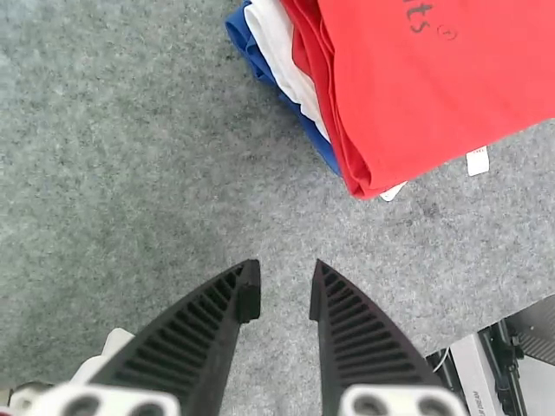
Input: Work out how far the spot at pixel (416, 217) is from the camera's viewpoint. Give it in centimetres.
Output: 28
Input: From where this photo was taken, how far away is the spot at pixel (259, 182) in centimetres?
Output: 24
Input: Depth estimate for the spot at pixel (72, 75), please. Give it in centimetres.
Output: 21
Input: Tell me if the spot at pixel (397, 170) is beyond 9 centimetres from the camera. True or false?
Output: true
